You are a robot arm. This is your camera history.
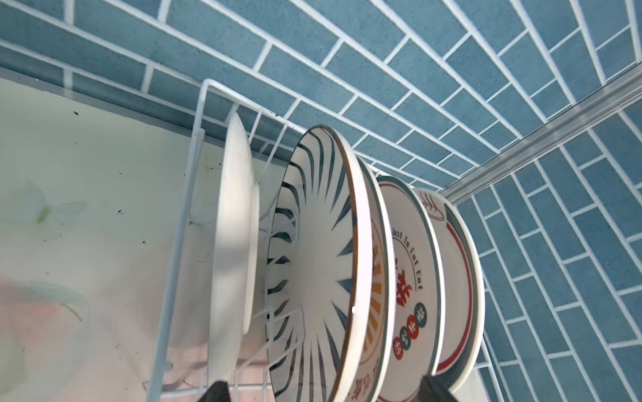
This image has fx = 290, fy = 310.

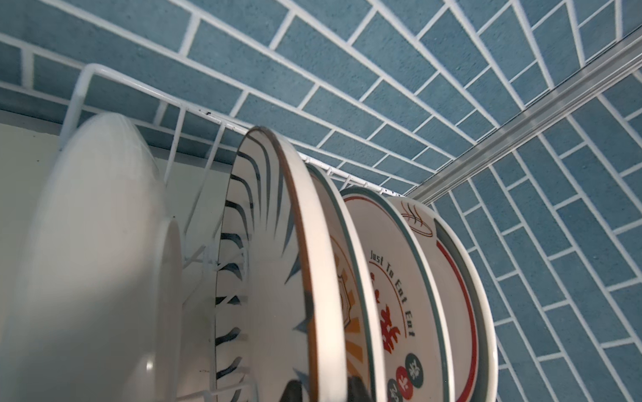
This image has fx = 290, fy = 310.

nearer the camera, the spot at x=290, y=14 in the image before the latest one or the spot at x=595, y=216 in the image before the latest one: the spot at x=290, y=14 in the image before the latest one
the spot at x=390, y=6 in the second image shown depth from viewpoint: 276 mm
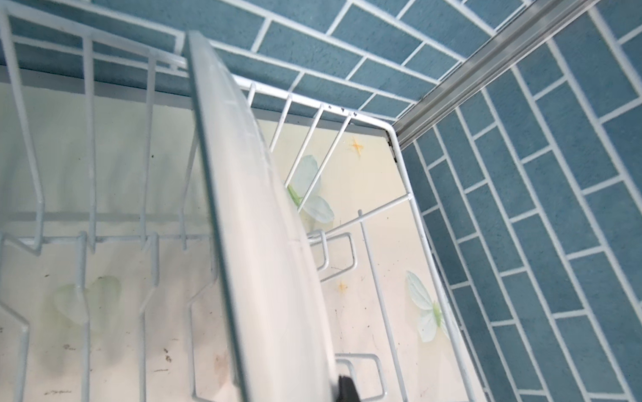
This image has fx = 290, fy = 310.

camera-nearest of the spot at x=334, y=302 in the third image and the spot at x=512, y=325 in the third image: the spot at x=334, y=302 in the third image
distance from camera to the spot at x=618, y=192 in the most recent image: 323 mm
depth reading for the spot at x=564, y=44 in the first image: 390 mm
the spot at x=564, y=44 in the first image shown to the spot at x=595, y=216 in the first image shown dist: 258 mm
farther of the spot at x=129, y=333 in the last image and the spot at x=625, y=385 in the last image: the spot at x=625, y=385 in the last image
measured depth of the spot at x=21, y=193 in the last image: 182 mm
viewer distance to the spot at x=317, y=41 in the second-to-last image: 283 mm
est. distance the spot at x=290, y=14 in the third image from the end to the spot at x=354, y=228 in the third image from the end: 240 mm
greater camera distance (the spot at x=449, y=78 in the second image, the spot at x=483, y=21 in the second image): the spot at x=449, y=78 in the second image
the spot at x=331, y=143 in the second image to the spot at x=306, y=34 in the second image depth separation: 135 mm
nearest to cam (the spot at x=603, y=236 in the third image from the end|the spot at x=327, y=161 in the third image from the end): the spot at x=327, y=161 in the third image from the end
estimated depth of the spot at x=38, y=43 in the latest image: 222 mm
